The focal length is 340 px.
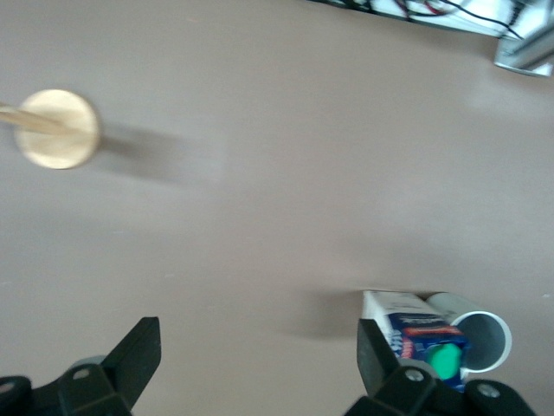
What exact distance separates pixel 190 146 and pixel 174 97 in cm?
7.9

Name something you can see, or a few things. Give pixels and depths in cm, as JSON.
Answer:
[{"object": "carton", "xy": [426, 340], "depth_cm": 35.0}, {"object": "mug", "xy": [479, 340], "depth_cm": 44.3}]

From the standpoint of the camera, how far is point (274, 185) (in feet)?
1.705

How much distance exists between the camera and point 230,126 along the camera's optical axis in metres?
0.518

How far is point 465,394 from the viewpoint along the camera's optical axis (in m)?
0.096

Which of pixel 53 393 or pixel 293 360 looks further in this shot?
pixel 293 360

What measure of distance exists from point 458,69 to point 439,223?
0.235m

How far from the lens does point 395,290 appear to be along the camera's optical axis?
0.522 metres

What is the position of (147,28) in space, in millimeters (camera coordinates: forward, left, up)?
(516, 205, 285)

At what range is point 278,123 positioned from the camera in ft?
1.693

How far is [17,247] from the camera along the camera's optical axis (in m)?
0.534

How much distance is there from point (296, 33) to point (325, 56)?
5.8 centimetres

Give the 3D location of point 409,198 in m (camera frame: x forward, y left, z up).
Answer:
(0.515, -0.199, 0.020)

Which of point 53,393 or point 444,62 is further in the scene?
point 444,62

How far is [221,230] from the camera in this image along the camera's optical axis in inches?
20.66

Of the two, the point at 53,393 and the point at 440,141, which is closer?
the point at 53,393

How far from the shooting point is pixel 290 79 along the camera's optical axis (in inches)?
20.20

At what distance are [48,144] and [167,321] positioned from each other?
0.334 metres
